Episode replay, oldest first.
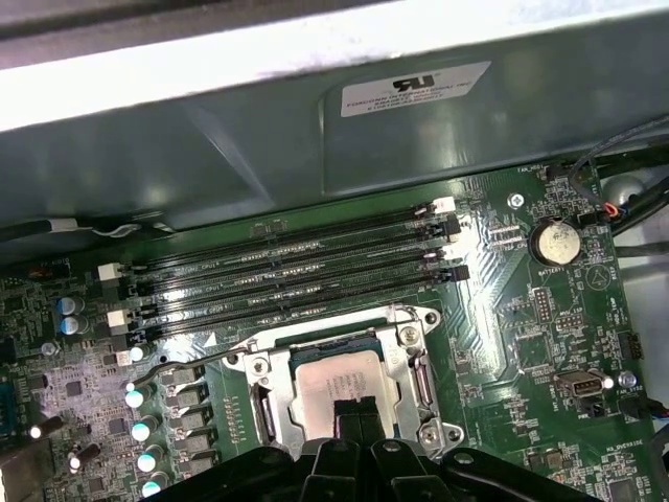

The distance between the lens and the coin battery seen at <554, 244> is 19.3 cm.
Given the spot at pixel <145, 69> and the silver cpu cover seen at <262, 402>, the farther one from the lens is the silver cpu cover seen at <262, 402>.
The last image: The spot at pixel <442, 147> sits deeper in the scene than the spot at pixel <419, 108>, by 4.4 cm.
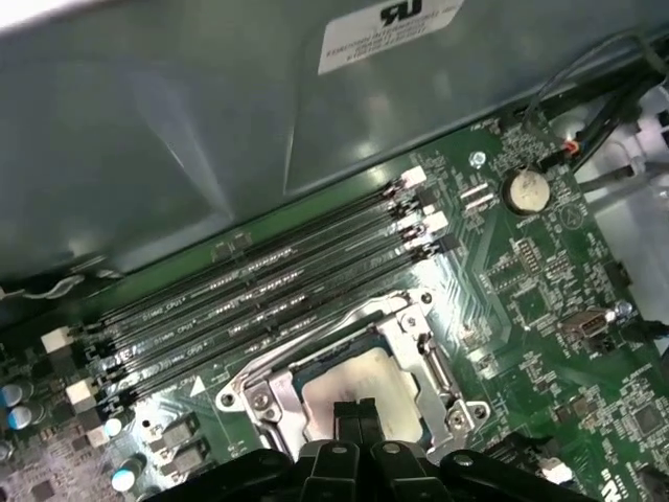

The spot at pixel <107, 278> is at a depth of 16.3 cm.
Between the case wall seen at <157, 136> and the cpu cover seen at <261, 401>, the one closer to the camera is the case wall.
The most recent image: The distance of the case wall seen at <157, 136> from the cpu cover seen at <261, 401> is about 12.0 cm.
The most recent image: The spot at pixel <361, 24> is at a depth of 6.9 cm.
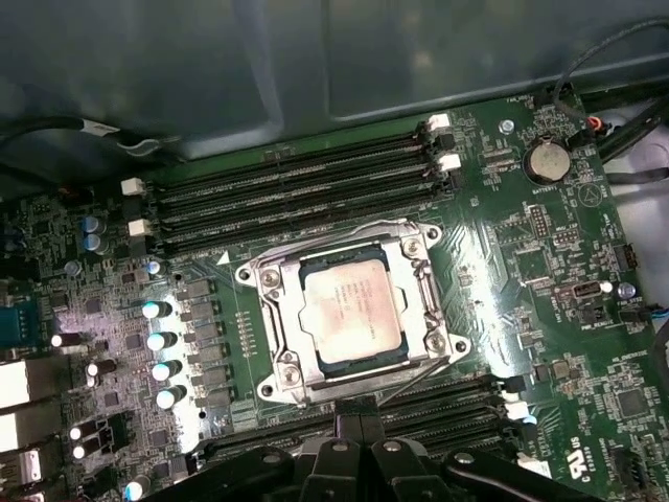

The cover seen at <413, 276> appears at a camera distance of 19.6 cm.
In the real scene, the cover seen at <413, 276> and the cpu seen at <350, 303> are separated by 3.3 cm, point to point.
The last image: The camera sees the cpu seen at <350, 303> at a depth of 19.2 cm.
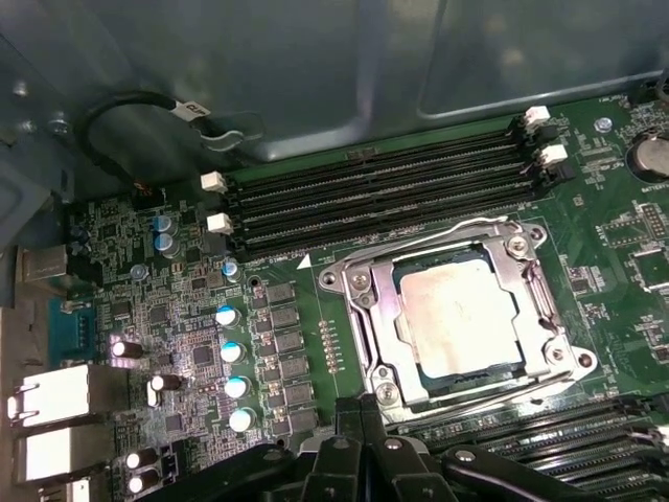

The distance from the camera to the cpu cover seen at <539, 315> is 16.8 cm.
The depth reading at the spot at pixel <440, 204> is 18.7 cm.
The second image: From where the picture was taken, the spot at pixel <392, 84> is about 10.2 cm away.
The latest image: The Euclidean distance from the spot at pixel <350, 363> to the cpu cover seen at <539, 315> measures 7.9 cm.
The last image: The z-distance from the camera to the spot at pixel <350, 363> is 16.9 cm.
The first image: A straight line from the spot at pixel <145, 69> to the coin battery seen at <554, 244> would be 19.3 cm long.
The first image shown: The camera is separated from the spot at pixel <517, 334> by 19.7 cm.
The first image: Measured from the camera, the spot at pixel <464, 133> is 12.9 cm away.
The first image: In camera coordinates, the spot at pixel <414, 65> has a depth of 7.5 cm.
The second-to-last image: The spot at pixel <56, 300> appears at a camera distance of 19.8 cm.
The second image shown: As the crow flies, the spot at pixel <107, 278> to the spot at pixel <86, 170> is 9.7 cm.
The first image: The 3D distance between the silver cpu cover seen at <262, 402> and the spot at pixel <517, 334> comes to 12.4 cm.
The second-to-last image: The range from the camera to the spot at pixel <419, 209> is 20.7 cm.
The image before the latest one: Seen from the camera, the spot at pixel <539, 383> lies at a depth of 19.7 cm.
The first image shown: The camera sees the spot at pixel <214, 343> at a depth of 19.2 cm.
